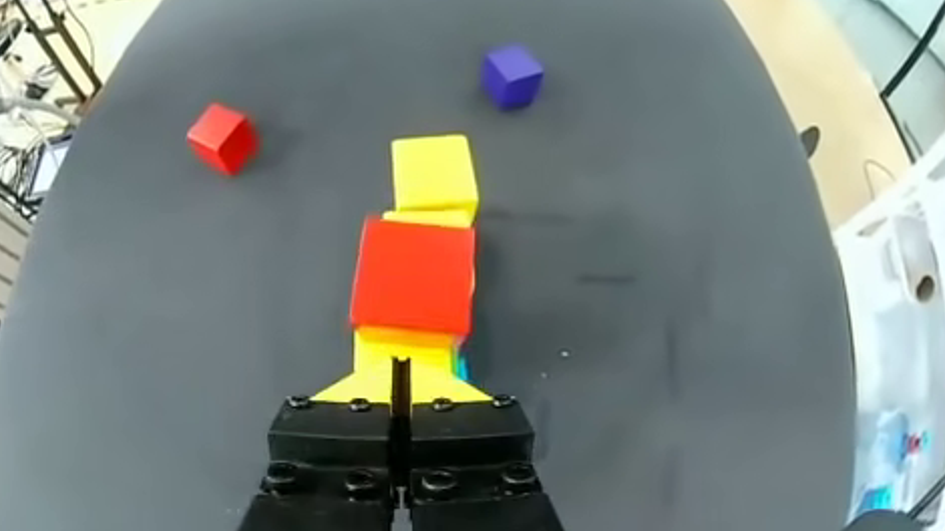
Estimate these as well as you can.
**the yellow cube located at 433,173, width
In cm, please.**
3.0 cm

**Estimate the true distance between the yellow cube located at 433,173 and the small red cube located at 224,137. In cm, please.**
15.2 cm

